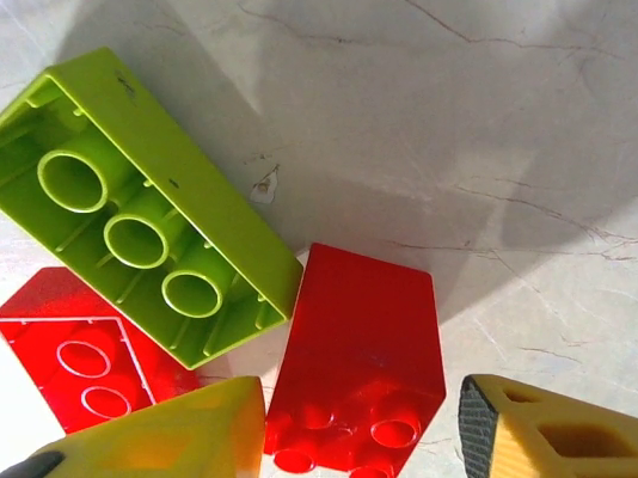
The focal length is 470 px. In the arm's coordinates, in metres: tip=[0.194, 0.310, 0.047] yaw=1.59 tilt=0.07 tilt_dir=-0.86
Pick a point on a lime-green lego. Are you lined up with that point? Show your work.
Lime-green lego: at (134, 204)
Spot straight below the gripper: (362, 401)
Error right in the image ≈ -0.045 m
Error up in the image ≈ 0.035 m
Image right, in the arm's axes = (cos(yaw), sin(yaw)) = (cos(1.59), sin(1.59)) = (-0.019, 1.000)
Image up, in the arm's axes = (-sin(yaw), cos(yaw)) = (-1.000, -0.019)
Move = error right * image right + error up * image up = -0.045 * (-0.019, 1.000) + 0.035 * (-1.000, -0.019) = (-0.034, -0.046) m
Goal = tip + move = (0.194, 0.310) + (-0.034, -0.046) = (0.160, 0.264) m
Length of the move = sqrt((-0.034)^2 + (-0.046)^2) = 0.057 m
Lined up (within 0.02 m)? 0.057 >= 0.02, so no
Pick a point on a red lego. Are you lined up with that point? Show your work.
Red lego: at (359, 336)
Spot straight below the gripper: (362, 401)
Error right in the image ≈ -0.001 m
Error up in the image ≈ 0.012 m
Image right, in the arm's axes = (cos(yaw), sin(yaw)) = (cos(1.59), sin(1.59)) = (-0.019, 1.000)
Image up, in the arm's axes = (-sin(yaw), cos(yaw)) = (-1.000, -0.019)
Move = error right * image right + error up * image up = -0.001 * (-0.019, 1.000) + 0.012 * (-1.000, -0.019) = (-0.012, -0.001) m
Goal = tip + move = (0.194, 0.310) + (-0.012, -0.001) = (0.182, 0.309) m
Length of the move = sqrt((-0.012)^2 + (-0.001)^2) = 0.012 m
Lined up (within 0.02 m)? 0.012 < 0.02, so yes
